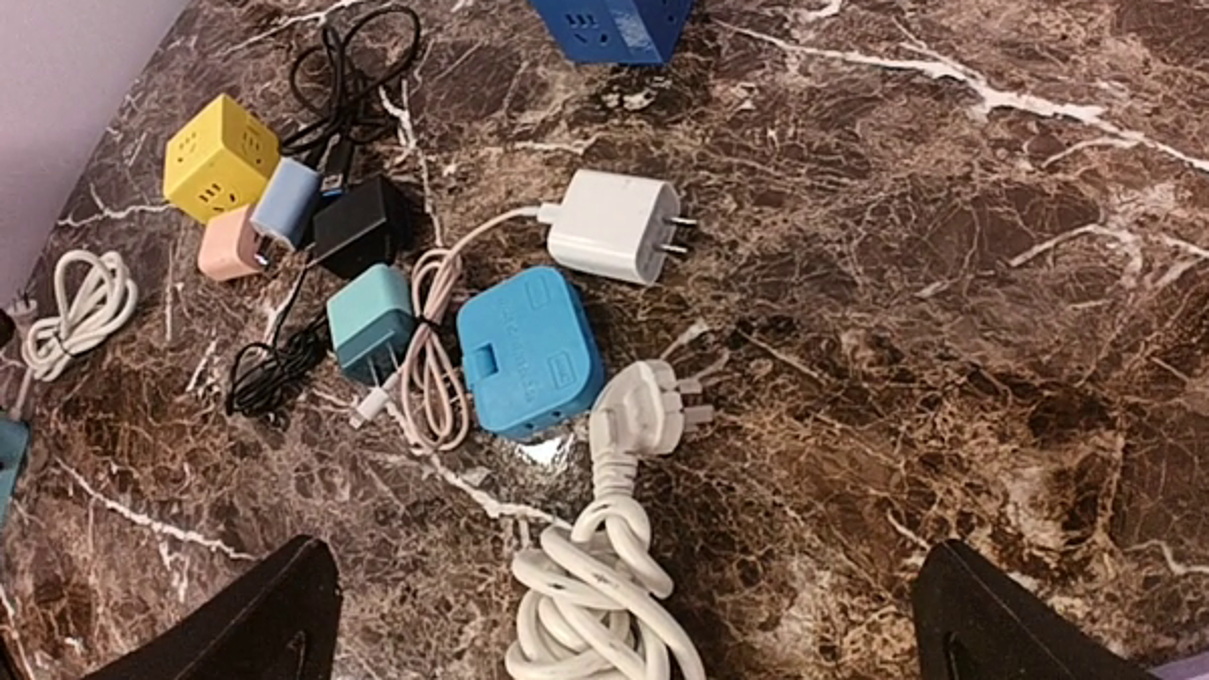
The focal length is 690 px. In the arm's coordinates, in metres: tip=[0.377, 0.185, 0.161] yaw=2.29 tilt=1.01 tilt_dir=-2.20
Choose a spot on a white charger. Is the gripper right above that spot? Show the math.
White charger: at (616, 220)
Spot straight below the gripper: (776, 590)
Error right in the image ≈ -0.049 m
Error up in the image ≈ 0.145 m
Image right, in the arm's axes = (cos(yaw), sin(yaw)) = (cos(2.29), sin(2.29)) = (-0.659, 0.752)
Image up, in the arm's axes = (-sin(yaw), cos(yaw)) = (-0.752, -0.659)
Move = error right × image right + error up × image up = -0.049 × (-0.659, 0.752) + 0.145 × (-0.752, -0.659) = (-0.077, -0.132) m
Goal = tip + move = (0.377, 0.185) + (-0.077, -0.132) = (0.300, 0.053) m
Distance to move = √((-0.077)² + (-0.132)²) = 0.153 m
Lined up (within 0.02 m)? 0.153 ≥ 0.02, so no
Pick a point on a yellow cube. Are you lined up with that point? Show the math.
Yellow cube: at (223, 160)
Spot straight below the gripper: (776, 590)
Error right in the image ≈ -0.302 m
Error up in the image ≈ 0.232 m
Image right, in the arm's axes = (cos(yaw), sin(yaw)) = (cos(2.29), sin(2.29)) = (-0.659, 0.752)
Image up, in the arm's axes = (-sin(yaw), cos(yaw)) = (-0.752, -0.659)
Move = error right × image right + error up × image up = -0.302 × (-0.659, 0.752) + 0.232 × (-0.752, -0.659) = (0.025, -0.380) m
Goal = tip + move = (0.377, 0.185) + (0.025, -0.380) = (0.402, -0.195) m
Distance to move = √(0.025² + (-0.380)²) = 0.381 m
Lined up (within 0.02 m)? 0.381 ≥ 0.02, so no
